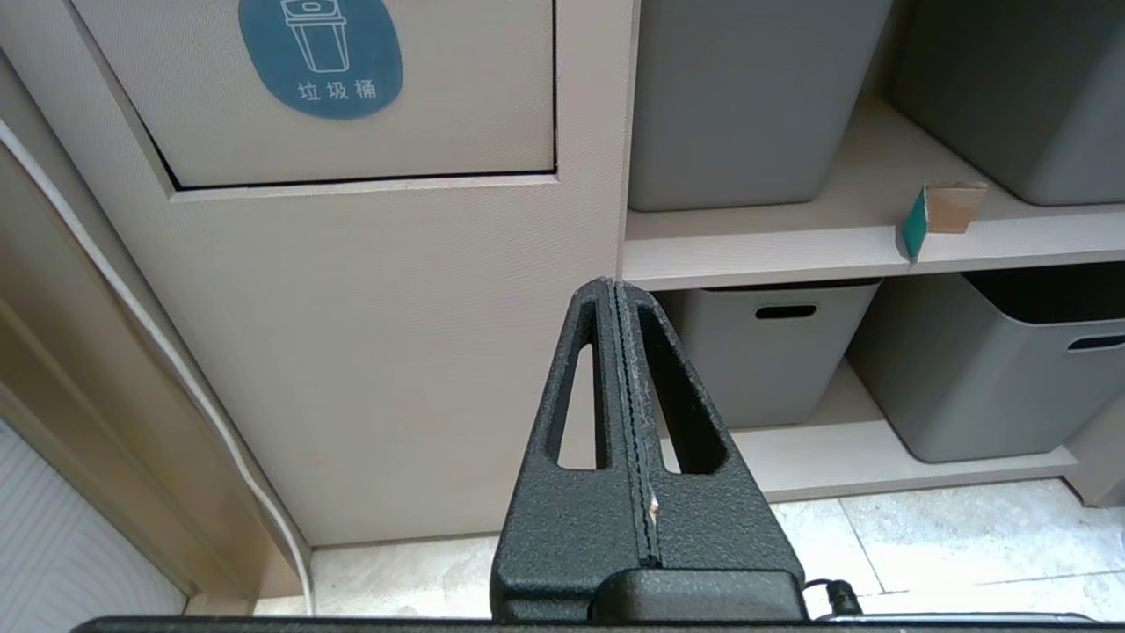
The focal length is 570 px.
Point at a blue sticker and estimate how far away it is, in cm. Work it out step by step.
Pixel: (322, 42)
Edge pixels: (252, 59), (400, 59)
Size in the image = 400 − 252 = 148 px
True size ≈ 9.7 cm
Distance from the camera = focal length × true size / size in the image = 570 × 9.7 / 148 = 37.4 cm
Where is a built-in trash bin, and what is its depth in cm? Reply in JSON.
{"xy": [986, 354], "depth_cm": 69.4}
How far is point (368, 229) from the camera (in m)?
0.467
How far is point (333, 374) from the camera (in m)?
0.575
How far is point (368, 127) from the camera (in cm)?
42.2
